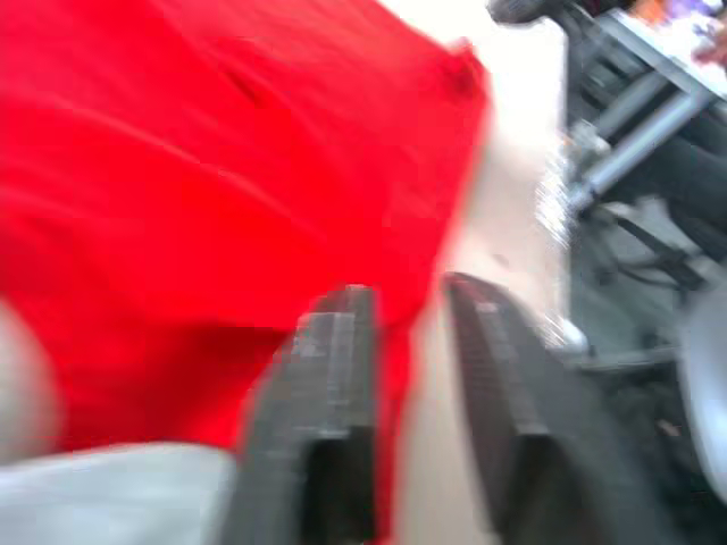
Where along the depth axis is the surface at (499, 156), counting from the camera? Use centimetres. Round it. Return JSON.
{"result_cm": 32}

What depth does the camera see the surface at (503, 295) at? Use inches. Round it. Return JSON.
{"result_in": 3}

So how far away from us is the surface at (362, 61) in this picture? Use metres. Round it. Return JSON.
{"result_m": 0.31}

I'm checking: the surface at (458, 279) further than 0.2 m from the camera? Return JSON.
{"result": false}

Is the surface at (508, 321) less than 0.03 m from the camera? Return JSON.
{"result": false}

